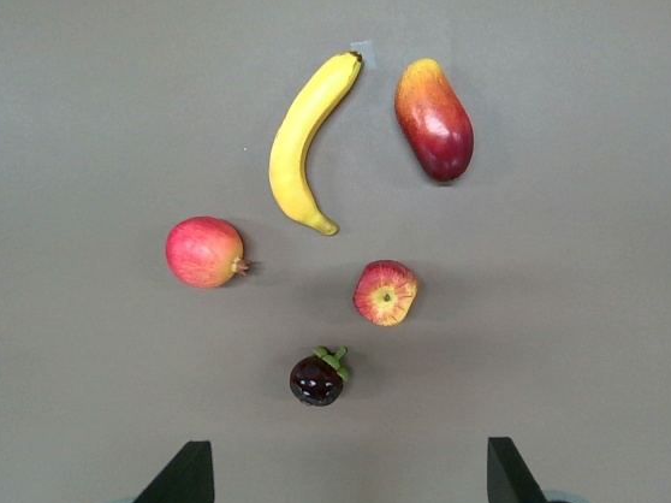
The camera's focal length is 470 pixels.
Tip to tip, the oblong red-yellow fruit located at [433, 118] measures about 11.6 cm.
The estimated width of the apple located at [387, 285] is 5.9 cm.
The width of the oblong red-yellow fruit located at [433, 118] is 6.3 cm.
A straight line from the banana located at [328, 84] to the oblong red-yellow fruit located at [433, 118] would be 11.2 cm long.
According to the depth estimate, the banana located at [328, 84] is 46.6 cm from the camera.
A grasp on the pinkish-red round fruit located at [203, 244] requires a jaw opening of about 7.8 cm.
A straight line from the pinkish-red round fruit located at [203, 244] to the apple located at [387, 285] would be 19.2 cm long.
